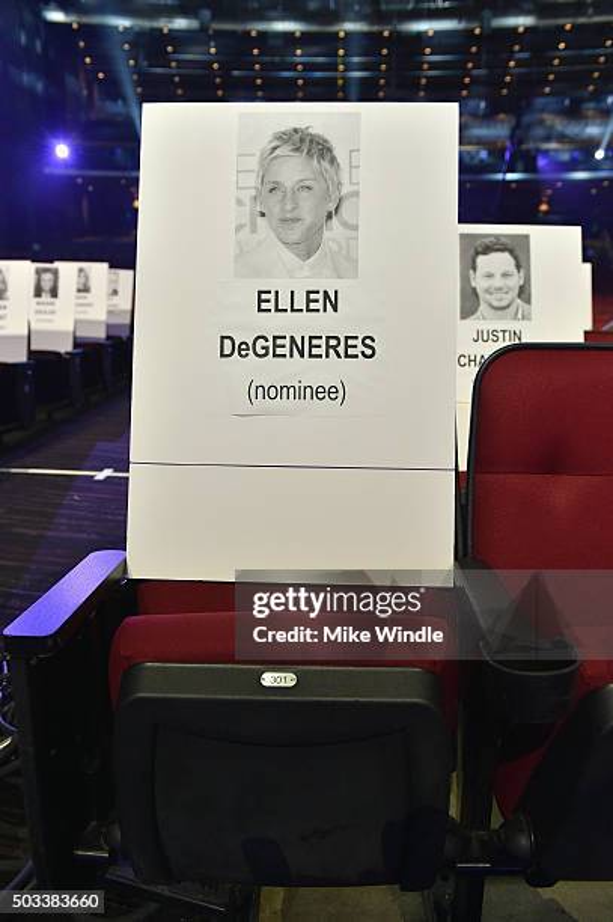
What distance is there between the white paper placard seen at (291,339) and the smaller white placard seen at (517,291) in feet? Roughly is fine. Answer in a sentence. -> From the white paper placard seen at (291,339) to the smaller white placard seen at (517,291) it is 5 ft.
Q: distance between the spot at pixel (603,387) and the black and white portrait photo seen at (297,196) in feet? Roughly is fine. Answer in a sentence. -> The real-world distance between the spot at pixel (603,387) and the black and white portrait photo seen at (297,196) is approximately 2 ft.
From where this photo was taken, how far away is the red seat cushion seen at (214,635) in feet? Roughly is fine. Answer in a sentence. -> The z-distance from the camera to the red seat cushion seen at (214,635) is 5 ft.
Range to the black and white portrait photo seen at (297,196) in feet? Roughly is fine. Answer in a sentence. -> The camera sees the black and white portrait photo seen at (297,196) at a depth of 6 ft.
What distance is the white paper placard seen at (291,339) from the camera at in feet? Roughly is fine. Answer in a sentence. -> The distance from the camera to the white paper placard seen at (291,339) is 6 ft.
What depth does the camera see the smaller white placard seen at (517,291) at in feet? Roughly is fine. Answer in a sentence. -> From the lens, the smaller white placard seen at (517,291) is about 10 ft away.
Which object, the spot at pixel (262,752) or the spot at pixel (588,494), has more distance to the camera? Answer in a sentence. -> Between the spot at pixel (262,752) and the spot at pixel (588,494), the one lying at greater depth is the spot at pixel (588,494).
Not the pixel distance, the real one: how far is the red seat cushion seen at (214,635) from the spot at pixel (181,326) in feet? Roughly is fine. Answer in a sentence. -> The segment joining the red seat cushion seen at (214,635) and the spot at pixel (181,326) has a length of 2 ft.
